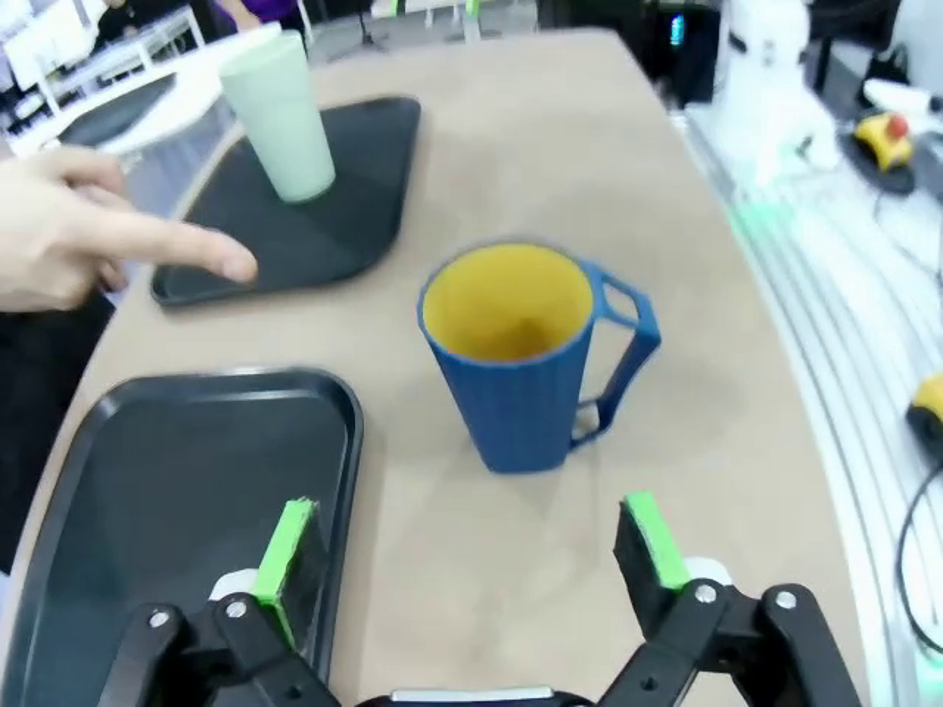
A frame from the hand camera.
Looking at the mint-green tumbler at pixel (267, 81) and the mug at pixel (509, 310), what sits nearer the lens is the mug.
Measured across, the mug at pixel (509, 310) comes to 0.10m.
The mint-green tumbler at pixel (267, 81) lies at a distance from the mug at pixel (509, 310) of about 0.33m.
